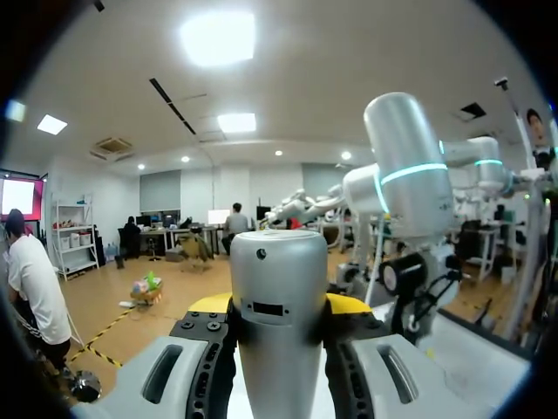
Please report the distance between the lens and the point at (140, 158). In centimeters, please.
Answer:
Approximately 339.8 cm.
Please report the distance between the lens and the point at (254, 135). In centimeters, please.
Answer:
Approximately 342.1 cm.
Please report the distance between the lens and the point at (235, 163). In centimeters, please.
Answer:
Approximately 465.7 cm.
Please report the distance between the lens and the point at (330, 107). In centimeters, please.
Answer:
Approximately 245.1 cm.
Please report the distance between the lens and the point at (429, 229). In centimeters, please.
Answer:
Approximately 15.8 cm.
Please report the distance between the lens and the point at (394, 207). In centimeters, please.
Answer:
Approximately 19.2 cm.
